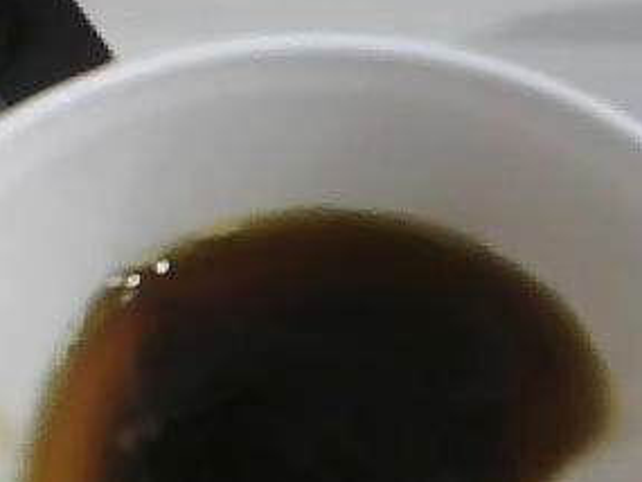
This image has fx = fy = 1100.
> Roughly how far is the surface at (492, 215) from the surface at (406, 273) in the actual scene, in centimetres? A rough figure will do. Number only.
1
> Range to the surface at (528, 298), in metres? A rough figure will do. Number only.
0.11
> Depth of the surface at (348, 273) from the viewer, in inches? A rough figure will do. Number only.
4
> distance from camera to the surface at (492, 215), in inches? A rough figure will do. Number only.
4
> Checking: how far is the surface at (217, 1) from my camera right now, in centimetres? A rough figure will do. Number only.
40
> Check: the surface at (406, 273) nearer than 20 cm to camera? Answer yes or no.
Yes
